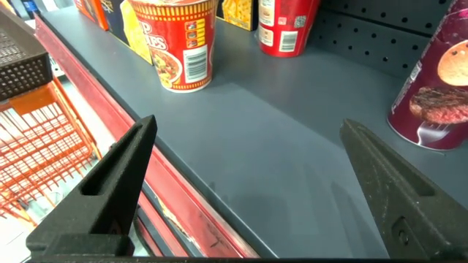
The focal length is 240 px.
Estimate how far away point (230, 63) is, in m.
0.309
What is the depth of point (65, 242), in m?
0.057
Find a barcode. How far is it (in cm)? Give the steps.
Location: (195, 58)
Endpoints: (184, 65), (206, 63)
Size in pixels = sqrt((206 - 184)^2 + (65 - 63)^2) = 22 px
Actual size: about 2.3 cm
Depth = focal length * actual size / size in pixels = 240 * 2.3 / 22 = 25.1 cm
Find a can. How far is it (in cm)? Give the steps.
Location: (287, 15)
Endpoints: (259, 28), (311, 28)
Size in pixels = 311 - 259 = 52 px
Actual size: about 6.7 cm
Depth = focal length * actual size / size in pixels = 240 * 6.7 / 52 = 30.9 cm
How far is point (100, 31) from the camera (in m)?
0.397
